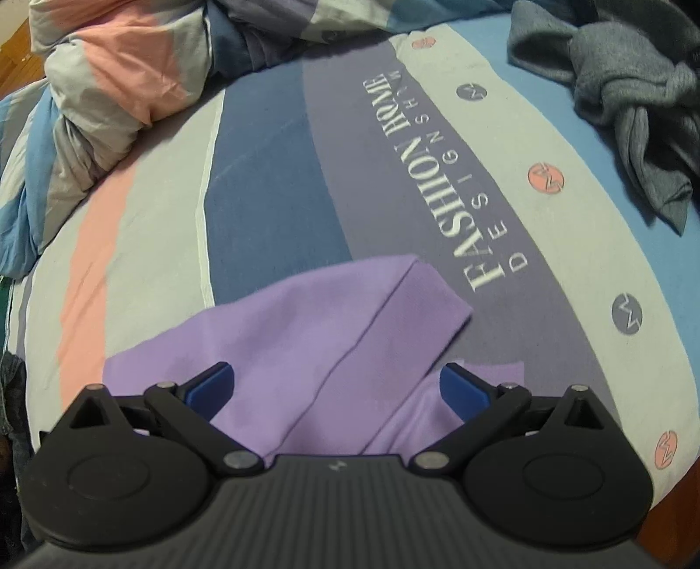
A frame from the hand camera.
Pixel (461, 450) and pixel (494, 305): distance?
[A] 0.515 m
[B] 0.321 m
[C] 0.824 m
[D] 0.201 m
[D]
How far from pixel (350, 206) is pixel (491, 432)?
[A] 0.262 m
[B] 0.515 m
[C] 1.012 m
[A]
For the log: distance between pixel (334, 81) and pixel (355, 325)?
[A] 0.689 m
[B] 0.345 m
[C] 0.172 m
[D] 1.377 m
[B]
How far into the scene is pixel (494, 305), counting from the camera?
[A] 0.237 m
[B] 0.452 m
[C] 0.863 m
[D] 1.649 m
[A]
